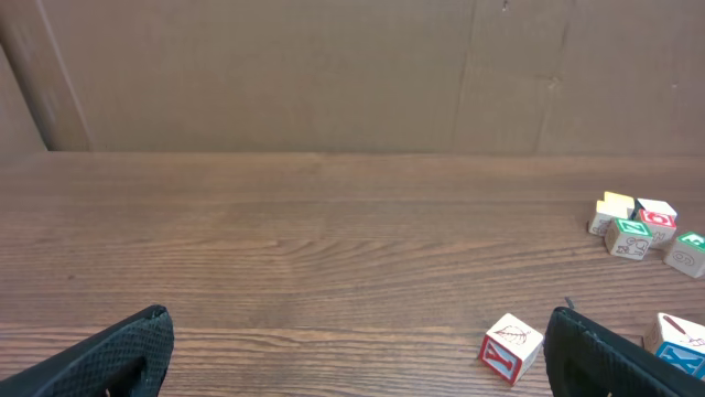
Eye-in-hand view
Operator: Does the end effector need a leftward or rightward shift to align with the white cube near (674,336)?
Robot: Right, as far as I can tell.
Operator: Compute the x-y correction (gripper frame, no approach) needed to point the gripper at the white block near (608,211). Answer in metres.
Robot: It's 0.294m right and 0.120m down in the gripper's frame.
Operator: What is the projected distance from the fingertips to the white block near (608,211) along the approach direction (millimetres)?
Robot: About 292mm.
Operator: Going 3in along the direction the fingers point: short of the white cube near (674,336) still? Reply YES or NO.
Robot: YES
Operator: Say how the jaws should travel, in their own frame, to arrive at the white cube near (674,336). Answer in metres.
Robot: Using the gripper's own axes, the move from the fingertips to the white cube near (674,336) is 0.235m right, 0.132m down and 0.119m forward.
